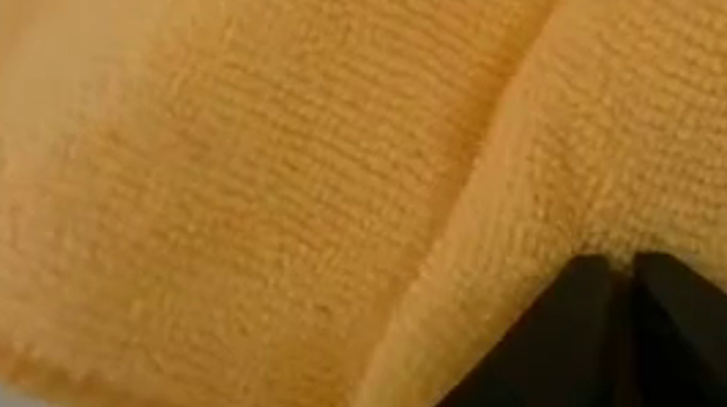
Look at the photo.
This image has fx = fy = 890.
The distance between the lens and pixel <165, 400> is 4.9 in.
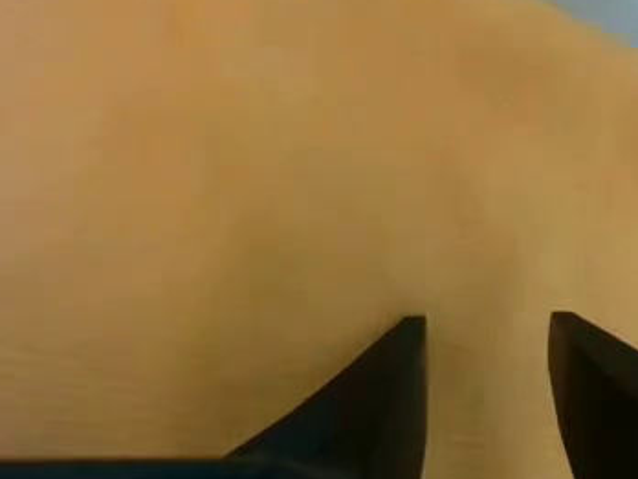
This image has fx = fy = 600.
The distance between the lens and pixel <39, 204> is 4.1 in.
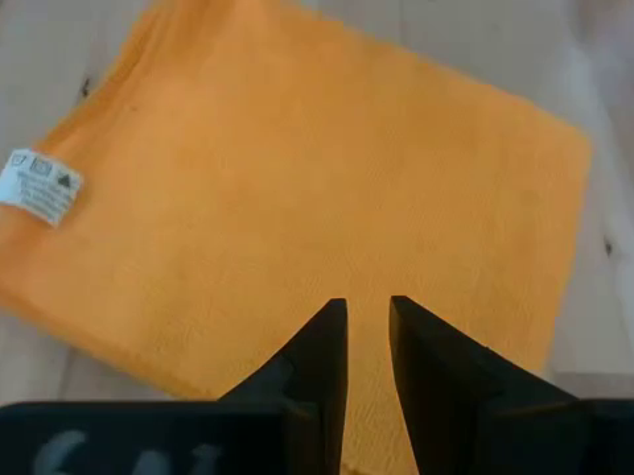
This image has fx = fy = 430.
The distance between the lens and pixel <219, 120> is 7.1 in.
